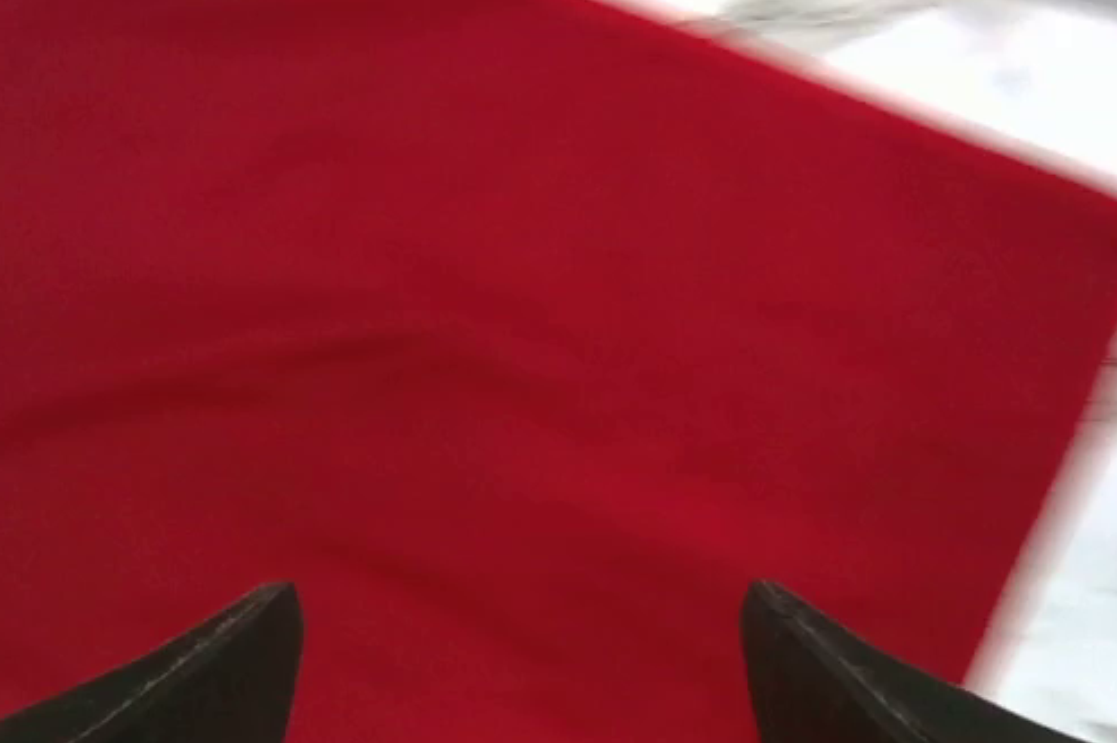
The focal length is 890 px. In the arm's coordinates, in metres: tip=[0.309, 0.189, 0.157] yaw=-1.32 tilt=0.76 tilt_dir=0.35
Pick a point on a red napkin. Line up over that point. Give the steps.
Red napkin: at (384, 272)
Where the gripper would land: (578, 499)
Gap right in the image ≈ -0.060 m
Gap up in the image ≈ 0.073 m
Image right, in the arm's axes = (cos(yaw), sin(yaw)) = (cos(-1.32), sin(-1.32)) = (0.248, -0.969)
Image up, in the arm's axes = (-sin(yaw), cos(yaw)) = (0.969, 0.248)
Move = gap right * image right + gap up * image up = -0.060 * (0.248, -0.969) + 0.073 * (0.969, 0.248) = (0.056, 0.076) m
New position = tip + move = (0.309, 0.189) + (0.056, 0.076) = (0.365, 0.265) m
Length of the move = sqrt(0.056^2 + 0.076^2) = 0.094 m
Lined up to begin with (within 0.02 m)? 0.094 >= 0.02, so no
